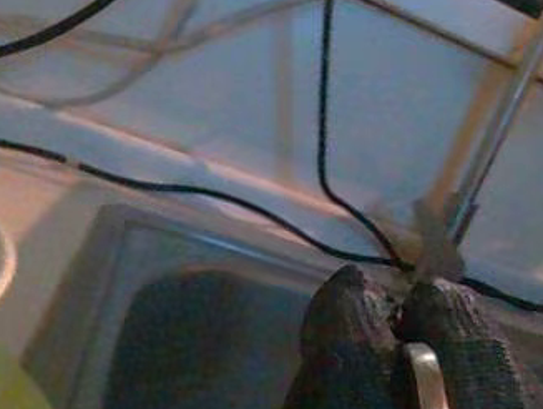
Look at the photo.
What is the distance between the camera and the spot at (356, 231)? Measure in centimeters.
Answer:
57.5 centimeters or so.
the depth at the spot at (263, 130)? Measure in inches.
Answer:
Close to 21.9 inches.
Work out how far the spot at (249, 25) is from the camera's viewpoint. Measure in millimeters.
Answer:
That's 523 millimeters.
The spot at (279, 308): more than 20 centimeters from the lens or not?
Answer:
yes
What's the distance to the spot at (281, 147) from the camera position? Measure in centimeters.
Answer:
Estimated at 56.3 centimeters.
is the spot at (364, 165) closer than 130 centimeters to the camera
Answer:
yes
